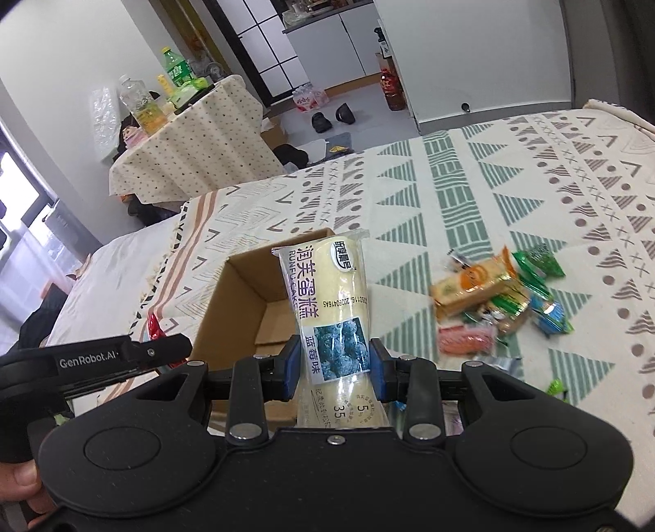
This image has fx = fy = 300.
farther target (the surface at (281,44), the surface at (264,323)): surface at (281,44)
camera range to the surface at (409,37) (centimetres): 109.8
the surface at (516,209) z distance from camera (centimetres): 35.9
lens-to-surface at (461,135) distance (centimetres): 51.6
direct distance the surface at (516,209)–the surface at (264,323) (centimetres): 37.7
